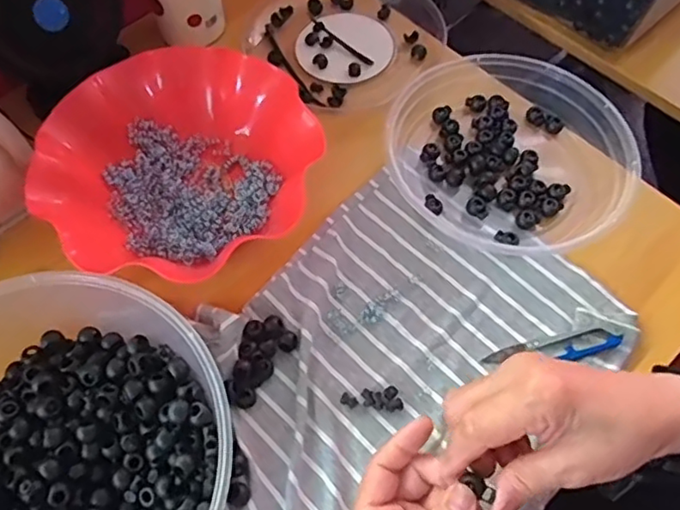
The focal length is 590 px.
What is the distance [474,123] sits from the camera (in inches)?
21.51

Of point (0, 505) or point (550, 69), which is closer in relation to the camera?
point (0, 505)

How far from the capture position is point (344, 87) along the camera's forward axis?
22.79 inches

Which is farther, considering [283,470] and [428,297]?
[428,297]

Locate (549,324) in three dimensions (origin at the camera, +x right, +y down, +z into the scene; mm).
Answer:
(161, 54, 461)

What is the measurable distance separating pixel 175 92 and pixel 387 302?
273 millimetres

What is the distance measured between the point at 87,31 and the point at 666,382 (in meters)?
0.555

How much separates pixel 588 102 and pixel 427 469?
354 mm

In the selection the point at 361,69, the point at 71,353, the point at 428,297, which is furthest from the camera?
the point at 361,69

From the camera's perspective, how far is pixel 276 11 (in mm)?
628

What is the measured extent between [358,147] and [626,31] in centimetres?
31.7

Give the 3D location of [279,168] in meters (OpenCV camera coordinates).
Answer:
(-0.053, -0.075, 0.512)

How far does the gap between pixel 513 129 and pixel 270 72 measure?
22.4 centimetres

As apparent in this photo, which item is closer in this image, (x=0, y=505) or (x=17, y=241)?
(x=0, y=505)

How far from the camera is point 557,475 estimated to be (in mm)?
323

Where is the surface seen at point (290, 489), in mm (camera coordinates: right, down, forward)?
(-34, 159, 402)

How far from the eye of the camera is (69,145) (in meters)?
0.489

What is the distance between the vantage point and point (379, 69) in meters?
0.590

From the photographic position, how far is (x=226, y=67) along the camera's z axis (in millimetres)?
537

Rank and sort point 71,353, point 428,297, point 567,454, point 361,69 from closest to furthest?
point 567,454
point 71,353
point 428,297
point 361,69

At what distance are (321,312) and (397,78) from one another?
0.267 metres

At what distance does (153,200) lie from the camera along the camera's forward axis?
509mm

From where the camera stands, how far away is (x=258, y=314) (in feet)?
1.520
